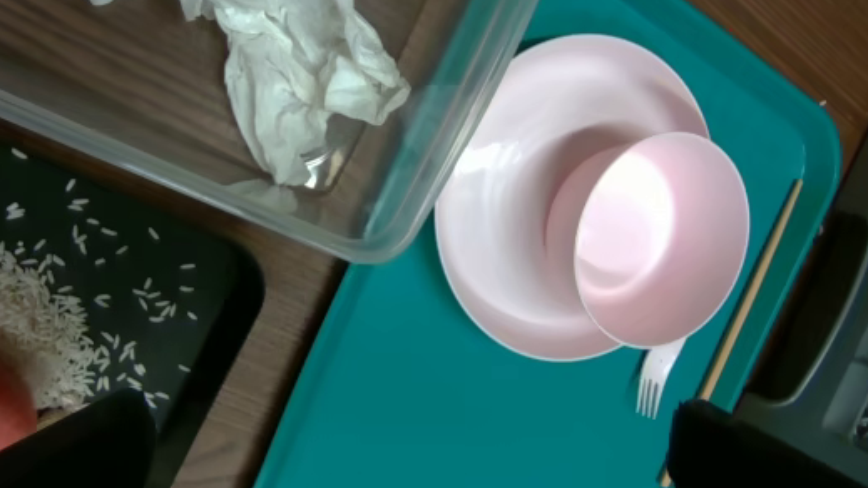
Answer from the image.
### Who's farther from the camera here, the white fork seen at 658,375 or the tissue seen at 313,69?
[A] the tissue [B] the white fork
[B]

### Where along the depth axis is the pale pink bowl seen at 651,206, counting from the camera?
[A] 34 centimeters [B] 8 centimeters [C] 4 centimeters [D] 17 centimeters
[A]

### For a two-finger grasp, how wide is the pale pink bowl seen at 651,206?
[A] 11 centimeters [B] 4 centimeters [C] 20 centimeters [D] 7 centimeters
[A]

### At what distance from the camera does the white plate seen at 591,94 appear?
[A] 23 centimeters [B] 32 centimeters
[B]

